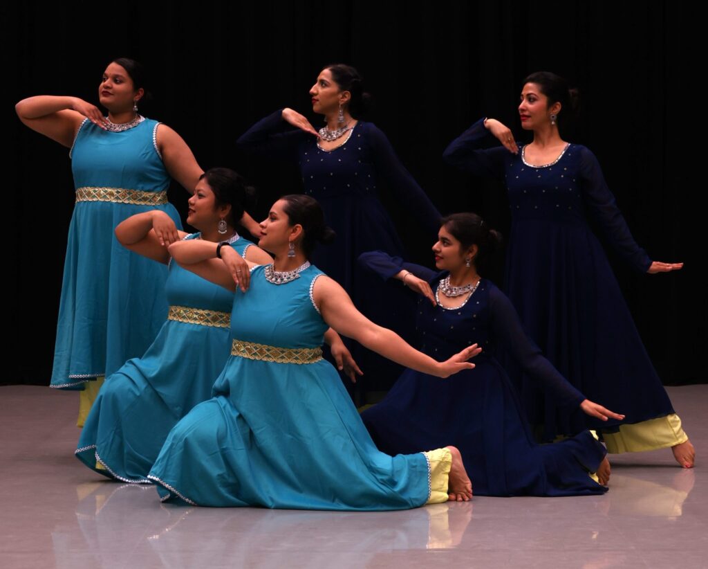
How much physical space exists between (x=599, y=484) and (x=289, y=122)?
2.04 m

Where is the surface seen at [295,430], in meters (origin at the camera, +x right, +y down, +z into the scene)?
(-0.18, 0.45, 7.44)

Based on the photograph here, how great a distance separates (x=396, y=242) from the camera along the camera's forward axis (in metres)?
9.19

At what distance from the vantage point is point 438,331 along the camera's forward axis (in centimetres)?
810

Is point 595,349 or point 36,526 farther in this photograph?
point 595,349

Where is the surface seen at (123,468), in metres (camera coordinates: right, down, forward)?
(-0.78, 0.62, 8.10)

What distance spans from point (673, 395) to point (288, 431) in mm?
4660

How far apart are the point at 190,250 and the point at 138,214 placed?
0.55m

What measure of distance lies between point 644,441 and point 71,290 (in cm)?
224

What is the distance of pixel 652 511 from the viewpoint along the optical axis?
24.0 ft

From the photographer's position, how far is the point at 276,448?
7444 millimetres

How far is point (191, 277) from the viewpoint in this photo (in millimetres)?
8132

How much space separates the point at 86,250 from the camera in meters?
9.03

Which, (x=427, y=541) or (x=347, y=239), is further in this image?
(x=347, y=239)

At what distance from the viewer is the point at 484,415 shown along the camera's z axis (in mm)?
7979

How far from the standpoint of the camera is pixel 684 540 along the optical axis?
6681 millimetres

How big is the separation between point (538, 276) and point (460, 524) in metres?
1.93

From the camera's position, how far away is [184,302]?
8.22 metres

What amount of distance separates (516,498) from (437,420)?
0.50m

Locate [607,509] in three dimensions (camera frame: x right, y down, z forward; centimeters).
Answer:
(78, 69, 738)

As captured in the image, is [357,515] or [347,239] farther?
[347,239]
